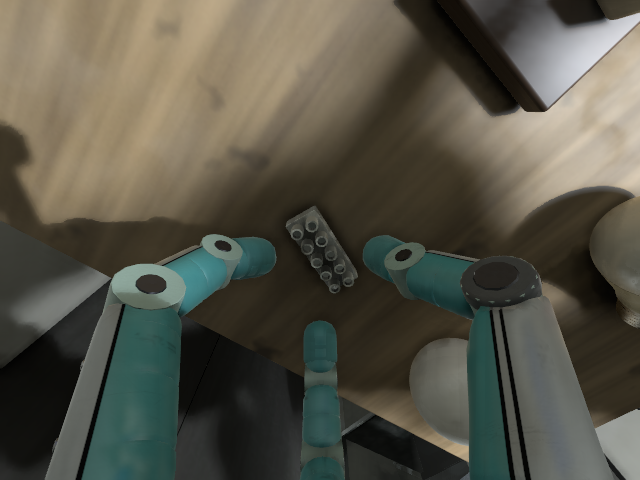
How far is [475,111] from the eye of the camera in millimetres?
125

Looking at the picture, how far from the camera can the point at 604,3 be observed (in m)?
0.093

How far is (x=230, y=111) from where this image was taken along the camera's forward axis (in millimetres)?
124

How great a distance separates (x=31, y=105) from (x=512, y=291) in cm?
20.3

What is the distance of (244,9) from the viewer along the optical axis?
0.353 feet

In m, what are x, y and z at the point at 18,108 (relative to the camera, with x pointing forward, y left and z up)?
(0.122, 0.140, 0.061)

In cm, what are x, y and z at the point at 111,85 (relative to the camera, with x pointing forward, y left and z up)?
(11.9, 9.4, 6.9)

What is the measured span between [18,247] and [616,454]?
280.9 centimetres

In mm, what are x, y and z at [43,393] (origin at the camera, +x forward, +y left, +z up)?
(657, 687, -381)

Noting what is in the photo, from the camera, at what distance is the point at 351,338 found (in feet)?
0.621

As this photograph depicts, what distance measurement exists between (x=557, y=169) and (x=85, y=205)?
9.92 inches

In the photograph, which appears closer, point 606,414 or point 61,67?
point 61,67

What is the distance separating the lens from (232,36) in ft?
0.366

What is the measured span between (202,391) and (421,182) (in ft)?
3.430

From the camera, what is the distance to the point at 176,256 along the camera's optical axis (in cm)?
8.7

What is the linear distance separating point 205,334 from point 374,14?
3.866 feet

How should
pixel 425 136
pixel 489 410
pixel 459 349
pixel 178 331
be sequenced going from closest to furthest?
pixel 489 410, pixel 178 331, pixel 425 136, pixel 459 349

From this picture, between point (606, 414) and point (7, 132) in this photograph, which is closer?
point (7, 132)

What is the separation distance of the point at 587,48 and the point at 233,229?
0.174 meters

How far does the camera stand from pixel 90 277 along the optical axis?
78.6 centimetres

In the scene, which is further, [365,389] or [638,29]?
[365,389]

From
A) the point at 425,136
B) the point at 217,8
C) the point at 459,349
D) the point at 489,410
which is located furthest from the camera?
the point at 459,349

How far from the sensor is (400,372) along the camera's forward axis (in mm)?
206
